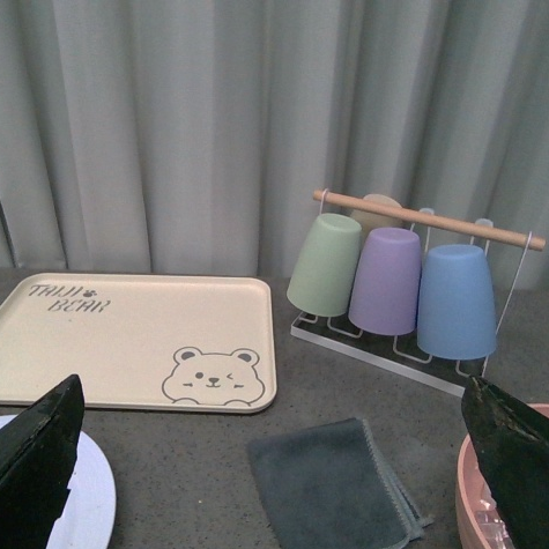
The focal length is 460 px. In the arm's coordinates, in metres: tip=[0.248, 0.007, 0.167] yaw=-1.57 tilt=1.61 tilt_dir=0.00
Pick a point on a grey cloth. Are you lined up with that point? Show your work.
Grey cloth: pixel (334, 499)
Where the gripper would land if lowered straight down: below the image
Offset right in the image ≈ 0.079 m
Offset up in the image ≈ 0.181 m
Image right, in the arm's axes = (cos(yaw), sin(yaw)) = (cos(-1.57), sin(-1.57)) = (0.001, -1.000)
Image up, in the arm's axes = (-sin(yaw), cos(yaw)) = (1.000, 0.001)
Move = offset right × image right + offset up × image up = 0.079 × (0.001, -1.000) + 0.181 × (1.000, 0.001) = (0.181, -0.079) m
New position = tip + move = (0.248, 0.007) + (0.181, -0.079) = (0.429, -0.072) m
Distance to move = √(0.181² + (-0.079)²) = 0.197 m
Lined up (within 0.02 m)? 0.197 ≥ 0.02, so no
